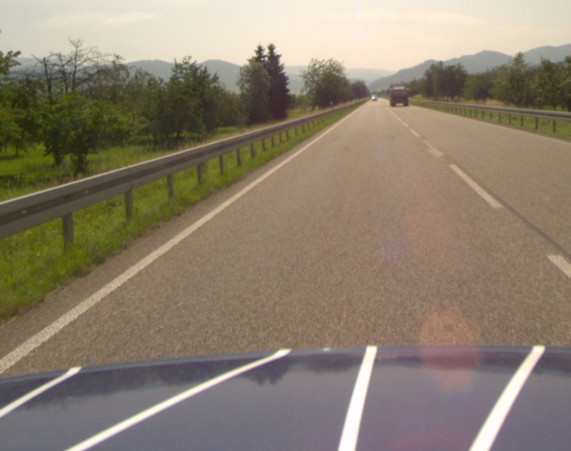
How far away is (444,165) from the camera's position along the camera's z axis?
11.1 meters

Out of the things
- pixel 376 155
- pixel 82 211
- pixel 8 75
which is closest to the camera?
pixel 82 211

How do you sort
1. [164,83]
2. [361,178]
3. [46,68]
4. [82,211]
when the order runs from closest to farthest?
[82,211] → [361,178] → [46,68] → [164,83]

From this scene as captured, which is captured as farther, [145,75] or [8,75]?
[145,75]

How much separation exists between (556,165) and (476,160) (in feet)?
6.51

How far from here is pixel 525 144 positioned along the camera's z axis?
45.2ft

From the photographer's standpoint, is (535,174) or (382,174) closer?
(535,174)

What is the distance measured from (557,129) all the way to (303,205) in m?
15.4

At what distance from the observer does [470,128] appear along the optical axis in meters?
20.5

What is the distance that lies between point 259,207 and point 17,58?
22.4 meters

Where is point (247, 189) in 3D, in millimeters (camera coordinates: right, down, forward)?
(-644, -692, 9752)

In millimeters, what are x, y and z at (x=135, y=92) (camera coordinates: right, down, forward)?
(-18038, -16355, 62818)

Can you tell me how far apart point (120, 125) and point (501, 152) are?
28940 millimetres

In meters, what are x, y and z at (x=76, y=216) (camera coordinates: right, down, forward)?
(-2.16, -0.15, 5.92)

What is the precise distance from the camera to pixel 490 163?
1084 cm

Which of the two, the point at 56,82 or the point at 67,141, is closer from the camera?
the point at 67,141

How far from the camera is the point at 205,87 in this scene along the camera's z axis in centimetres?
5838

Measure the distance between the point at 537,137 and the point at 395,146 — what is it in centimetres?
520

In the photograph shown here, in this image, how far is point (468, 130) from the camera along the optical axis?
19.9 meters

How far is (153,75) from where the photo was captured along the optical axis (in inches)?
2338

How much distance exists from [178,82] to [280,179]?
50.2 meters

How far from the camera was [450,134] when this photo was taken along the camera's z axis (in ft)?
60.7

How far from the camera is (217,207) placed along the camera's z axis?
8325 mm
